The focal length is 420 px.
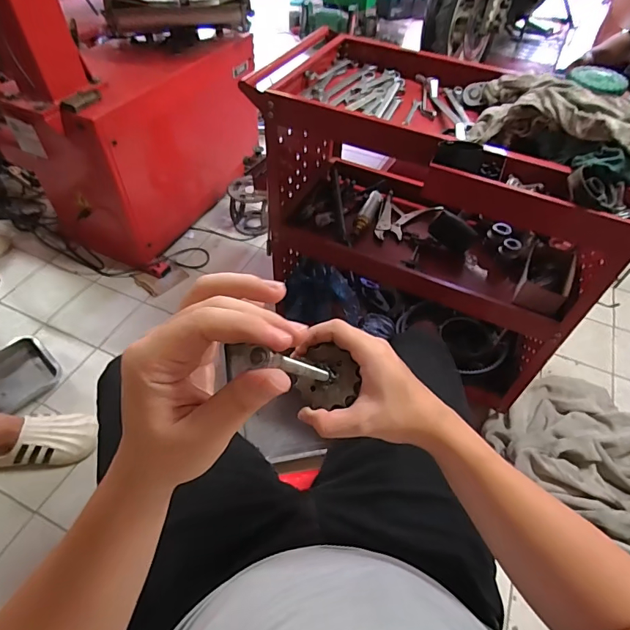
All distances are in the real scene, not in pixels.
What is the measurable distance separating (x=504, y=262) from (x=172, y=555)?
85.7 centimetres

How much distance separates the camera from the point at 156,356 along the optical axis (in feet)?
0.632

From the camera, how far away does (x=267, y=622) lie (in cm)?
30.7

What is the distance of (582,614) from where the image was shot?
308 millimetres

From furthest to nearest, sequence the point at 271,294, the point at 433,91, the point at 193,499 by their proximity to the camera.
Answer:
the point at 433,91, the point at 193,499, the point at 271,294

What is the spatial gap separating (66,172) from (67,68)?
351mm

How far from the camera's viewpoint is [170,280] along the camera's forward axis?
1.353 meters

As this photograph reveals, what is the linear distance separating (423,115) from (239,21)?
0.785 metres

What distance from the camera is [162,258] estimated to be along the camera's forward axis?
1.397 metres

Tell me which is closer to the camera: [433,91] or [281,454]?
[433,91]

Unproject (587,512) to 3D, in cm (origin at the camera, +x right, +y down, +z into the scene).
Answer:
(56.9, 41.3, 87.2)

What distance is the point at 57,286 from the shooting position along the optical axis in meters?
1.311

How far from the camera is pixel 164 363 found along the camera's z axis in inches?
7.66

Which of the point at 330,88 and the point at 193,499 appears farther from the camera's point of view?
the point at 330,88

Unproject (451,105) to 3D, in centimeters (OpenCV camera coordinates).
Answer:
(26.5, -40.6, 81.0)

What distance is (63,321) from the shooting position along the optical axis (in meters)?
1.244

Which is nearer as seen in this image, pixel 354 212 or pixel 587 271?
pixel 587 271

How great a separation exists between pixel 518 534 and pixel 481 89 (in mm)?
772

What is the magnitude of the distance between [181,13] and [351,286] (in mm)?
851

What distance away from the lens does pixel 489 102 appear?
769 millimetres

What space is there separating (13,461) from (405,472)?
0.923 m

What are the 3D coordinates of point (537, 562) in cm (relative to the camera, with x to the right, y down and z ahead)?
(17.1, 19.0, 32.1)

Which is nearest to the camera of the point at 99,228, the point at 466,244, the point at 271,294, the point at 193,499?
the point at 271,294
